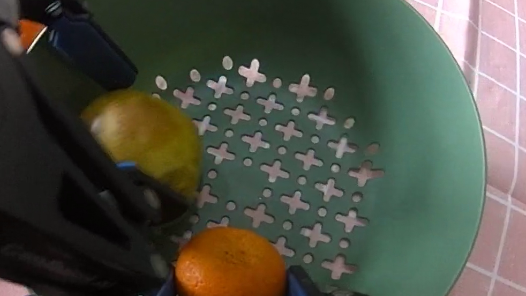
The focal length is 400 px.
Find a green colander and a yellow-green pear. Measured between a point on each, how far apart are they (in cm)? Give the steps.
Green colander: pixel (425, 75), depth ≈ 16.1 cm
Yellow-green pear: pixel (152, 134), depth ≈ 15.9 cm
Gap in the image plane ≈ 12.2 cm
Depth gap = 16.1 − 15.9 = 0.2 cm
Straight-line distance = √(gap in the image plane² + depth gap²) = √(12.2² + 0.2²) = 12.2 cm
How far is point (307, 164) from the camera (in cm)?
21.0
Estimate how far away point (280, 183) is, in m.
0.208
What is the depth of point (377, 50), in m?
0.182
